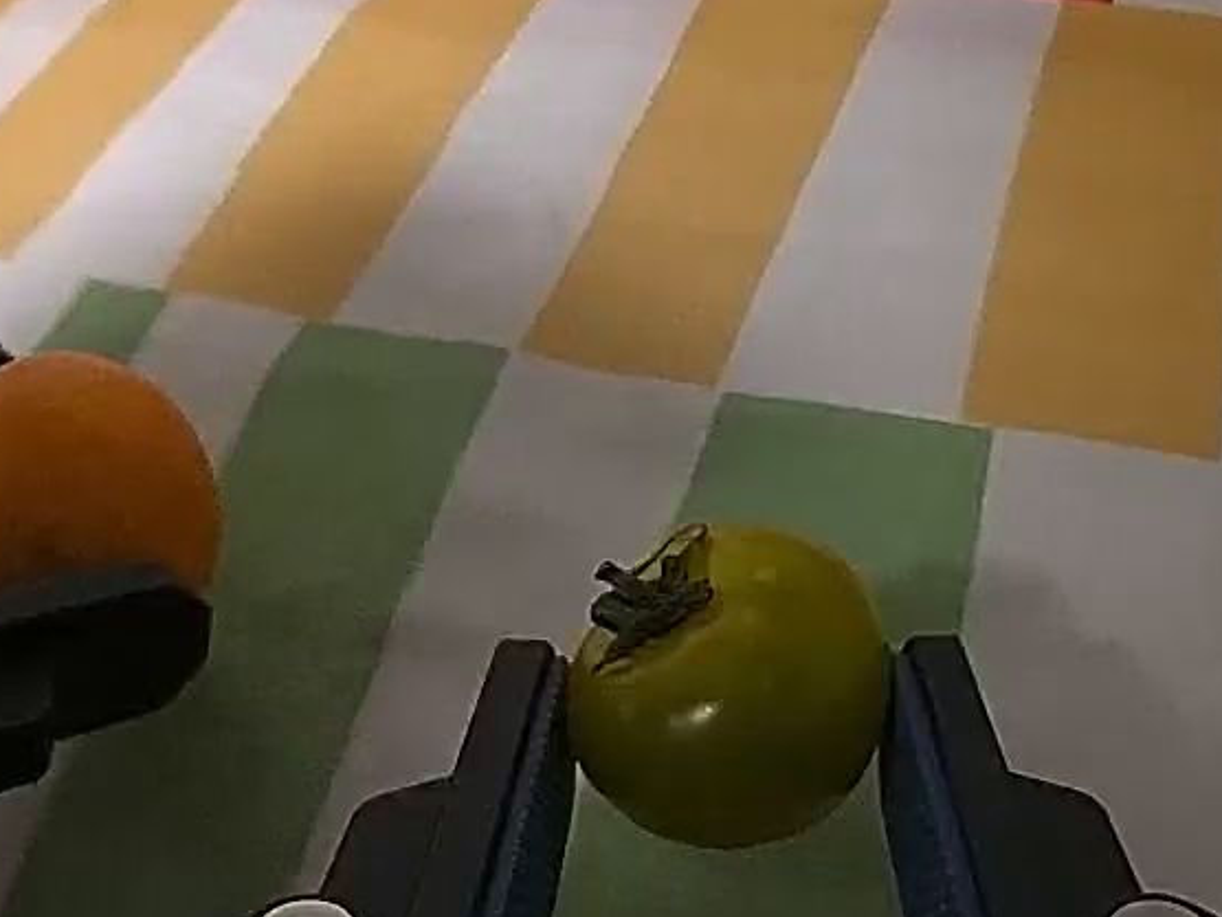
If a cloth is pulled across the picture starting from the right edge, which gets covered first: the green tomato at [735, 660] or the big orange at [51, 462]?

The green tomato.

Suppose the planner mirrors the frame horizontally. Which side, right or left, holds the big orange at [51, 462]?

Right.

